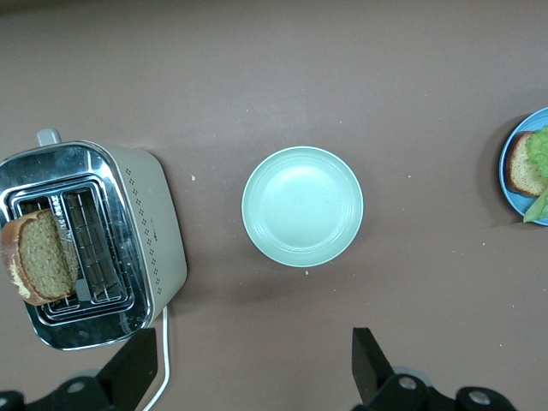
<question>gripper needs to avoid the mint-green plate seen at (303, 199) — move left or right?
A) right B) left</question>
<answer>B</answer>
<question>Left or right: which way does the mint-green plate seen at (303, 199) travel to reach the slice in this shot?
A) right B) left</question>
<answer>B</answer>
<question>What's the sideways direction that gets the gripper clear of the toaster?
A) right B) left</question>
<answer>A</answer>
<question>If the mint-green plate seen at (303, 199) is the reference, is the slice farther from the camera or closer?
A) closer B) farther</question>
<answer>A</answer>
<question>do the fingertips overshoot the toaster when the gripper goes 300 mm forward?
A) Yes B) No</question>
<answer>A</answer>
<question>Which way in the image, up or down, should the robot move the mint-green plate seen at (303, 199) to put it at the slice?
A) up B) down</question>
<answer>B</answer>
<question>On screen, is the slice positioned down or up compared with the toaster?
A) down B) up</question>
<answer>A</answer>
